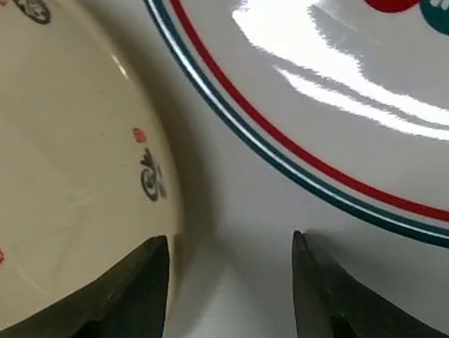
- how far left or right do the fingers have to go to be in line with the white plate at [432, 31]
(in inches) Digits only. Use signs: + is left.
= -1.8
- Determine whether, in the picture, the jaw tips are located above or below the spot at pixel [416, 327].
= above
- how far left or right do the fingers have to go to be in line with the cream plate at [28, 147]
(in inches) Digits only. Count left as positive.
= 3.2
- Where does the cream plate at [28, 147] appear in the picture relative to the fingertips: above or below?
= above
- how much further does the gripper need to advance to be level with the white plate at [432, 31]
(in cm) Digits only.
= 1.8
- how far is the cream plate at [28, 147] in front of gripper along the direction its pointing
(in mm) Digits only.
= 61
